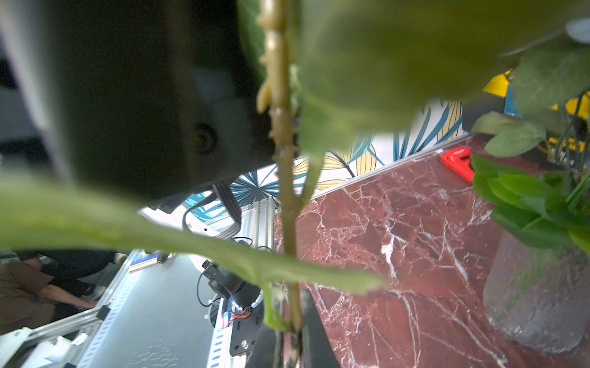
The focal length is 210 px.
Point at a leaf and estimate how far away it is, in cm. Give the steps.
Pixel: (515, 141)
Endpoints: (509, 127), (520, 154)
Span in pixels = √((520 − 509)² + (154 − 127)²) = 29 px
True span ≈ 2.8 cm
Depth = focal length × true span / span in pixels = 210 × 2.8 / 29 = 20.3 cm
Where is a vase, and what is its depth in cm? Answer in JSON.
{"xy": [527, 290], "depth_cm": 21.9}
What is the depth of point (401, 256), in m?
0.397
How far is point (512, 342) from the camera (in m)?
0.263
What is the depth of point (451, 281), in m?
0.335
